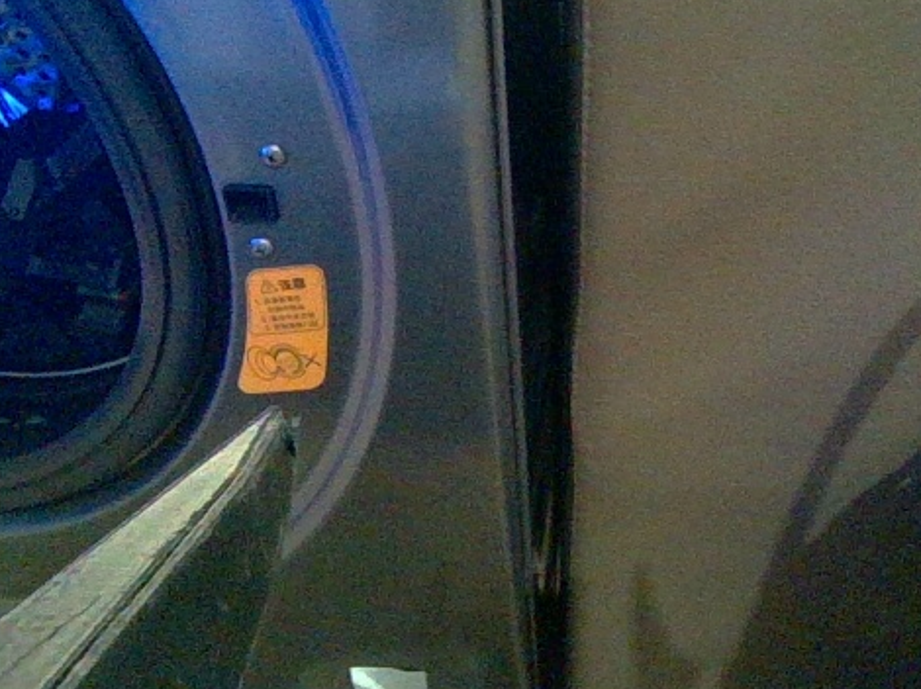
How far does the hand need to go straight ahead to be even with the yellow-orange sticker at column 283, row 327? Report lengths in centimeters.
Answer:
17.1 cm
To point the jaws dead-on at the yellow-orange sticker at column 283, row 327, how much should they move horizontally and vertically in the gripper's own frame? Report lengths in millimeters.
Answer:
left by 106 mm and down by 110 mm
